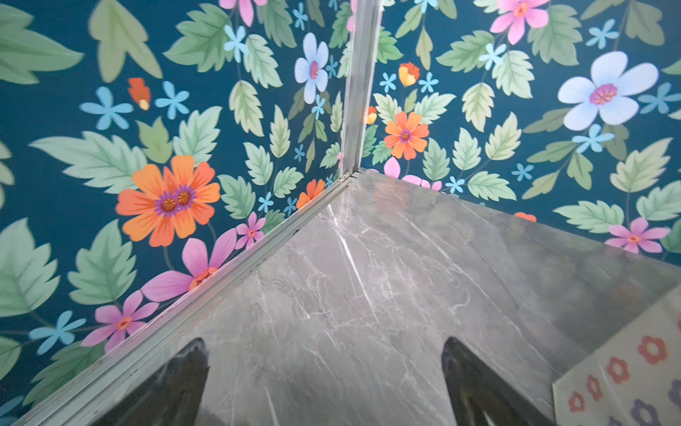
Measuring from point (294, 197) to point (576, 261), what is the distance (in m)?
0.426

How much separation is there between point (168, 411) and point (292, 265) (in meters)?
0.215

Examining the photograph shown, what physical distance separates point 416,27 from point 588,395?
0.471 metres

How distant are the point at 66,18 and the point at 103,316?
0.761ft

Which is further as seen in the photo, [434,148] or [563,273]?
[434,148]

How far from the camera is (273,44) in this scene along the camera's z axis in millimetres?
301

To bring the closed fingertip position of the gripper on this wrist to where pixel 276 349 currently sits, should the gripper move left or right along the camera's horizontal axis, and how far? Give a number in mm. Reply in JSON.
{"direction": "left", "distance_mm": 43}

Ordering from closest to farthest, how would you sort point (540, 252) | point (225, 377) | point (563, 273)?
point (225, 377) < point (563, 273) < point (540, 252)

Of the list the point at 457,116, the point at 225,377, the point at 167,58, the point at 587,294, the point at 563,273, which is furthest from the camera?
the point at 457,116

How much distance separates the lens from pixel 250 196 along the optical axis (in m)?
0.349

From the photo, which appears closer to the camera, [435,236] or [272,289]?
[272,289]

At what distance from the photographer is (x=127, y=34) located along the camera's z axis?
18.5 cm

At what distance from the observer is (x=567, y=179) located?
0.373m

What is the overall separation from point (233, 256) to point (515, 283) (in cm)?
37.3

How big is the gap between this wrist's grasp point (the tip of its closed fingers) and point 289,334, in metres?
0.141

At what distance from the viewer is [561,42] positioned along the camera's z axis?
320 millimetres

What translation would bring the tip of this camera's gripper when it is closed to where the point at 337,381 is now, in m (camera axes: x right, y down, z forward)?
(0.010, 0.075, 0.099)

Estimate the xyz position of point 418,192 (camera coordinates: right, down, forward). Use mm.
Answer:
(171, -39, 443)

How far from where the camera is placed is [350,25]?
0.418m

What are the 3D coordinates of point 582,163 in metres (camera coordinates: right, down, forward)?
(0.385, -0.073, 0.357)

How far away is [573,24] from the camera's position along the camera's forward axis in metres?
0.308

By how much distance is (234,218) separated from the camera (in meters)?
0.337

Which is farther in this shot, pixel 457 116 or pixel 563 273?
pixel 457 116

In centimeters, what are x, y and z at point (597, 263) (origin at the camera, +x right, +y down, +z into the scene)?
(36.6, 6.0, 32.1)

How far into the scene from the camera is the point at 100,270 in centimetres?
21.9

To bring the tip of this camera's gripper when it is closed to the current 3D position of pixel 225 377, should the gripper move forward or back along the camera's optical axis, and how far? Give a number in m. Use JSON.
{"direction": "forward", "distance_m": 0.097}

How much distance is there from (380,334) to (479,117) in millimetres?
377
